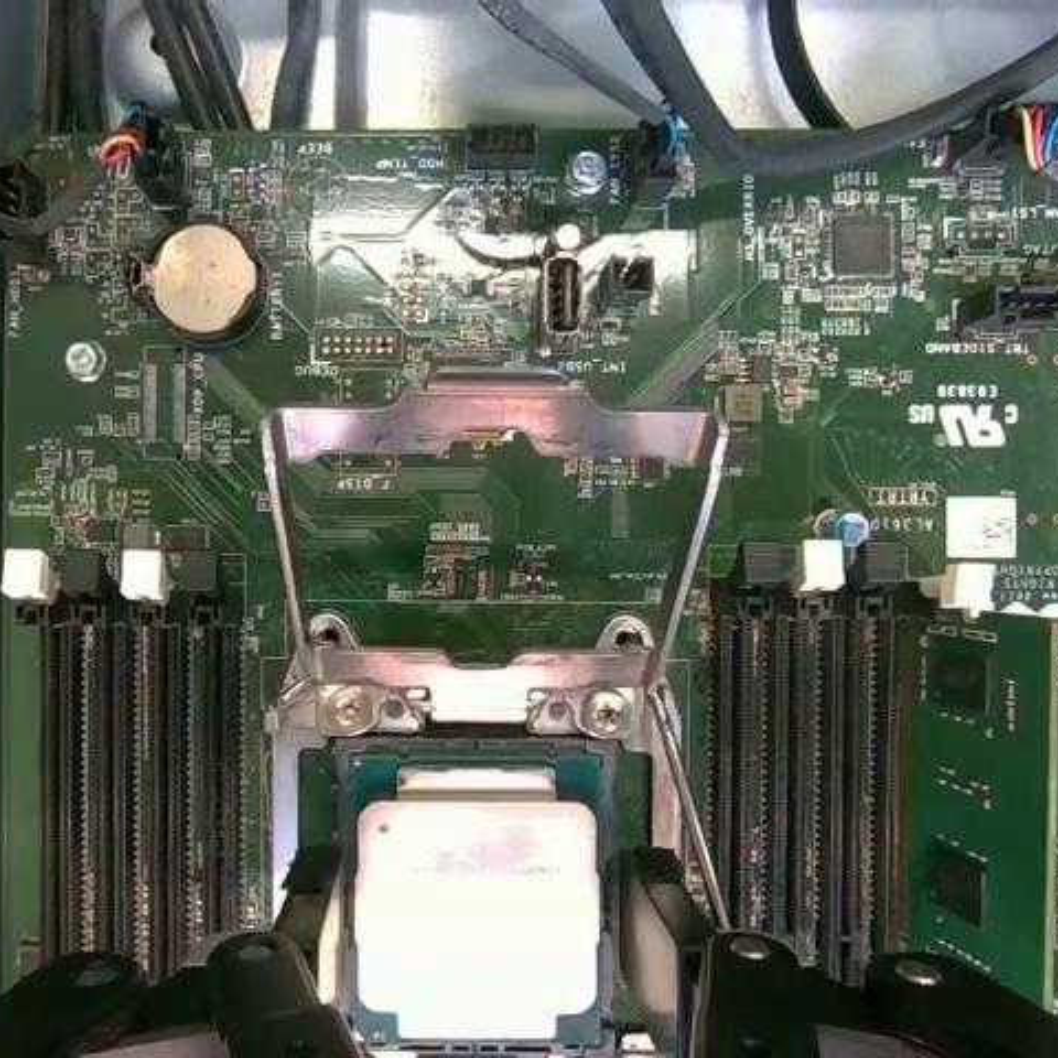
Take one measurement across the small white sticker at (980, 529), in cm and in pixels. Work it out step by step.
Physical span ≈ 1.3 cm
Edge pixels: (946, 529), (1015, 529)
Apparent span = 1015 − 946 = 69 px
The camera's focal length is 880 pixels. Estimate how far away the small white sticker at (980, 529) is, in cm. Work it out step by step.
Depth = focal length × physical span / apparent span = 880 × 1.3 / 69 = 16.6 cm
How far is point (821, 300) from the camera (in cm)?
16.3
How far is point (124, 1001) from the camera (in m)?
0.097
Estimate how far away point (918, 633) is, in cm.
15.3
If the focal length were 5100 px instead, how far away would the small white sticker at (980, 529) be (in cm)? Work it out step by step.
Depth = focal length × physical span / apparent span = 5100 × 1.3 / 69 = 96.1 cm
